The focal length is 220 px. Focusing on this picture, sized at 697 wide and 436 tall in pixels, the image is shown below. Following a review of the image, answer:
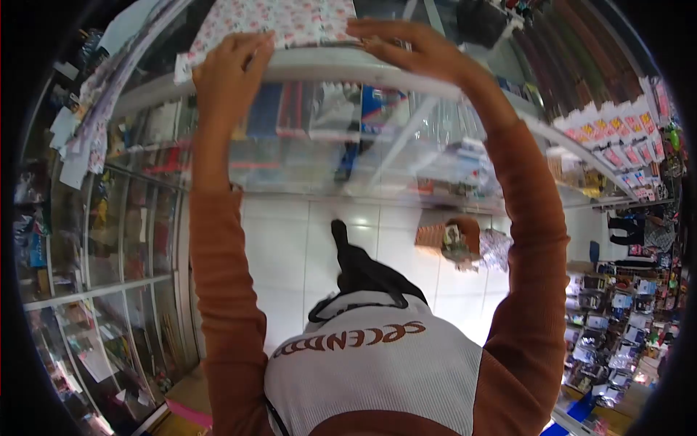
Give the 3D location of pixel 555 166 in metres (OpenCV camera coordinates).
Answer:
(0.619, -0.179, 0.457)

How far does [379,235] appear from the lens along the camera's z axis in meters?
1.324

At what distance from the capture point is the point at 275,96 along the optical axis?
0.368 metres

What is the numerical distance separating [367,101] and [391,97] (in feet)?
0.173

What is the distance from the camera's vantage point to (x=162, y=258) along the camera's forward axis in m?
0.929

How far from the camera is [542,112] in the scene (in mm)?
211

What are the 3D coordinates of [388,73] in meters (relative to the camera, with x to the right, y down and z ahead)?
(0.038, -0.167, 0.202)

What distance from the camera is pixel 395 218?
4.494 feet

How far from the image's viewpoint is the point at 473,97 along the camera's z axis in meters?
0.185

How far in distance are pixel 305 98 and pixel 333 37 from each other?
214 millimetres

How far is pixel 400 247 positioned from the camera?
128.3 centimetres

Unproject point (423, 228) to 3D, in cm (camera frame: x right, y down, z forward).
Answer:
(40.3, 2.0, 125.2)

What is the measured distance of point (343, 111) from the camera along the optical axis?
38.2 cm

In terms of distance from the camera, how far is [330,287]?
4.040 ft
